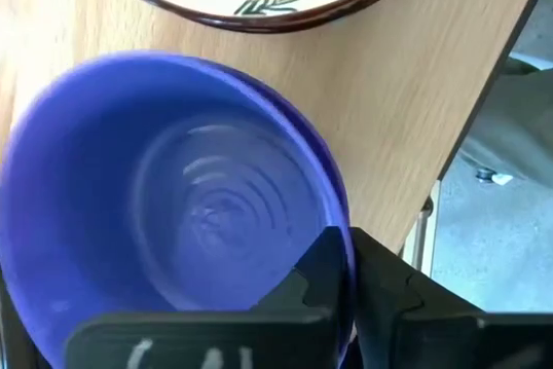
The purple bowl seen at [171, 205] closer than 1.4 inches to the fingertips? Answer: Nope.
